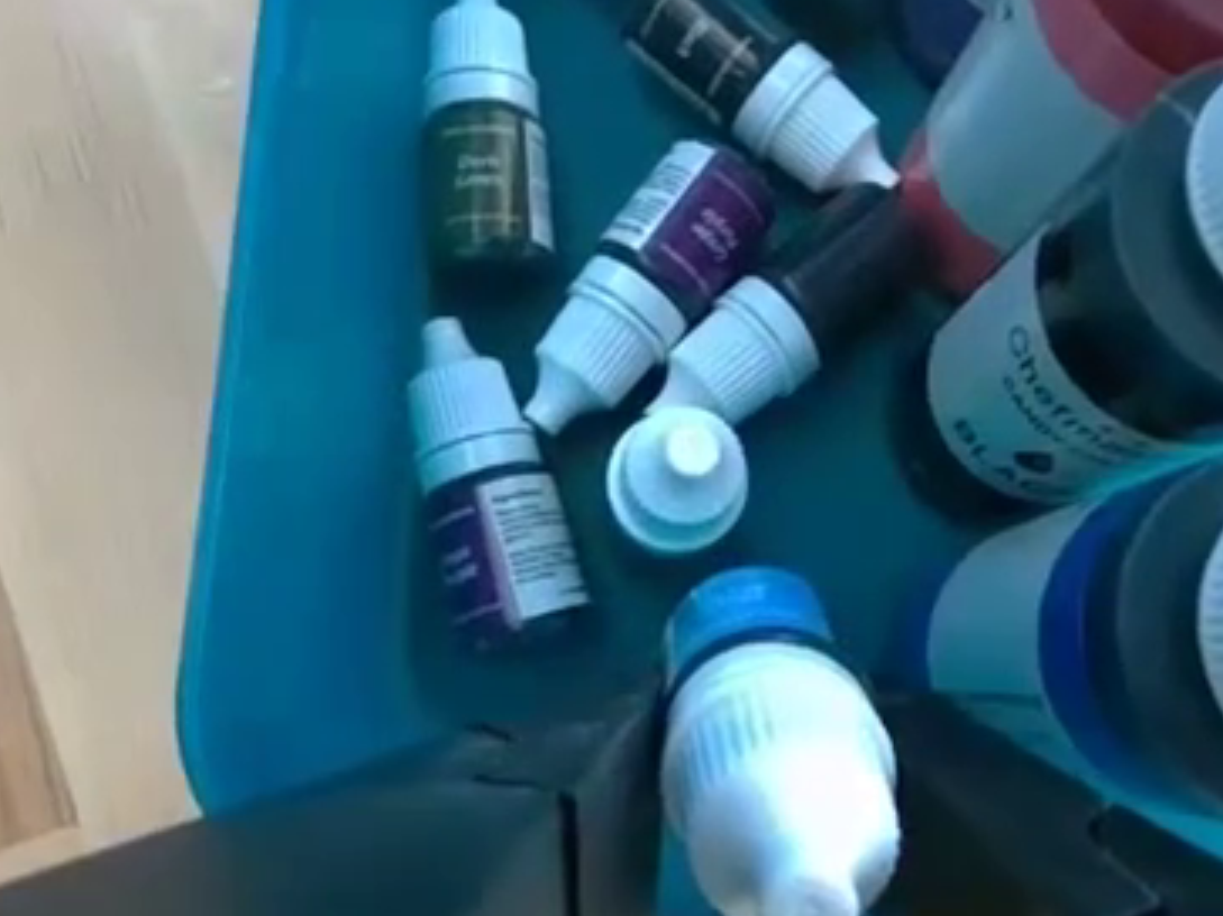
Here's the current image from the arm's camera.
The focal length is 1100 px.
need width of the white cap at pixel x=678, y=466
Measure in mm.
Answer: About 17 millimetres.
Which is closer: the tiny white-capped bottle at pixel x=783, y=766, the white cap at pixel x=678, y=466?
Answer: The tiny white-capped bottle is the nearer one.
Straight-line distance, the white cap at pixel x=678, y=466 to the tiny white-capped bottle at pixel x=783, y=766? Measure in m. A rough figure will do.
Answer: Approximately 0.06 metres.
